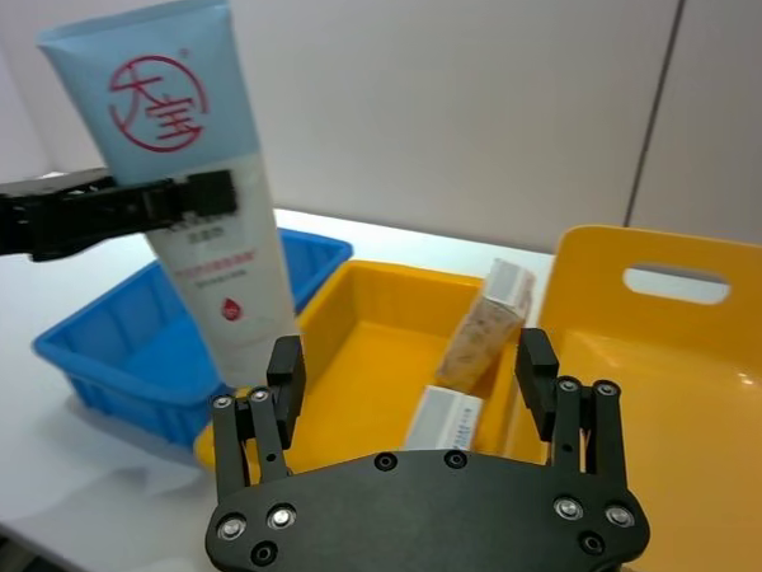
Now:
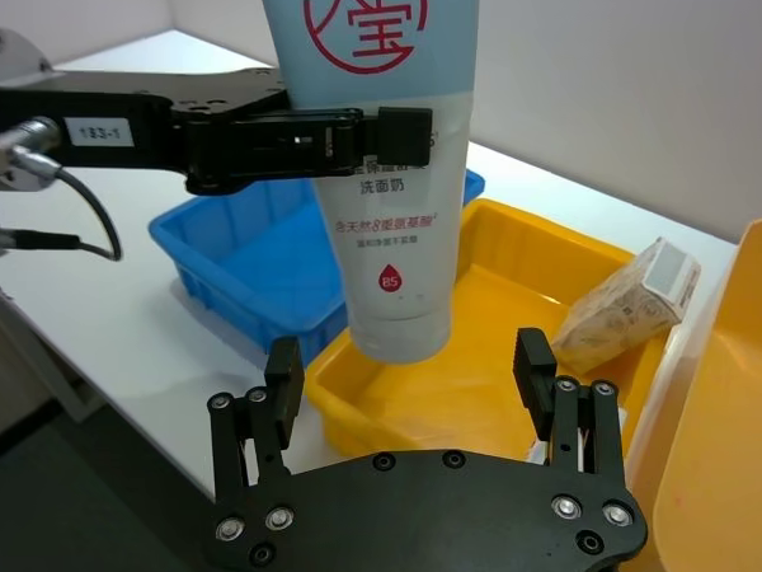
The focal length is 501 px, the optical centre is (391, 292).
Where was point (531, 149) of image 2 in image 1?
[397, 216]
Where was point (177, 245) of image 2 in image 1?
[64, 356]
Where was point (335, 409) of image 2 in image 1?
hidden
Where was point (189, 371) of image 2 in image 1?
[91, 475]
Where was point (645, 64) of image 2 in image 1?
[464, 130]
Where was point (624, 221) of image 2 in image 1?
[486, 260]
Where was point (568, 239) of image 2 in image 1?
[429, 278]
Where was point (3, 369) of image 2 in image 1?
out of view
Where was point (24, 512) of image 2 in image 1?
out of view
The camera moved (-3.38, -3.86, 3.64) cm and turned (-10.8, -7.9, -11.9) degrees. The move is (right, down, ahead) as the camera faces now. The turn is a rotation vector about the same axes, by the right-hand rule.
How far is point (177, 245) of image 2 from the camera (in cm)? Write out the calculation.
Match in image 1: (64, 356)
Lens distortion: small
Corrected for the turn = (64, 356) rotated by (10.8, 7.9, 11.9) degrees = (157, 203)
Parallax in y = 203 - 245 = -42 px
Pixels from centre = 203 - 292 = -89 px
Depth = (focal length * move down - pixels from centre * move ahead) / parallax = (501 * (-3.86) - (-89) * 3.64) / (-42) = (-1933.86 - (-323.96)) / (-42) = -1609.9 / (-42) = 38.3 cm
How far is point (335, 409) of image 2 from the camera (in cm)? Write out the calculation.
Match in image 1: hidden, so can't triangulate
Depth by eye ~ 28.1 cm
